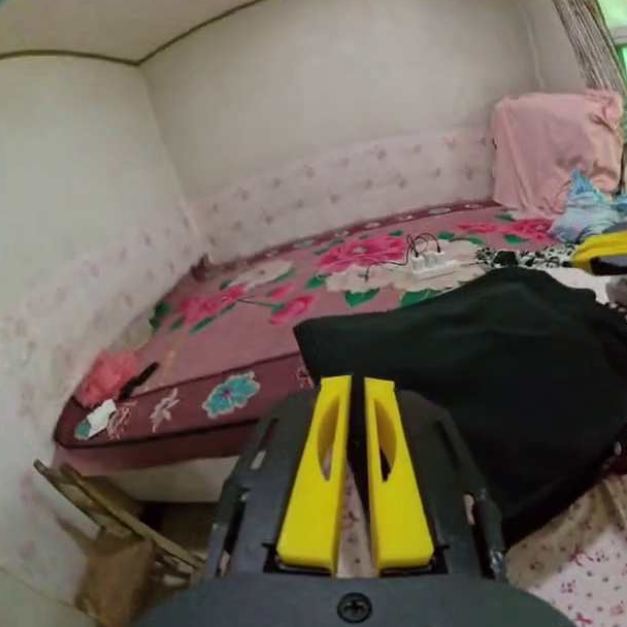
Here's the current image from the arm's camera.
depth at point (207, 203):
2.0 metres
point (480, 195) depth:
1.7 metres
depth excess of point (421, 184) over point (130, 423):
0.9 metres
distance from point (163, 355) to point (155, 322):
0.6 metres
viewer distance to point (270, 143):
1.8 metres
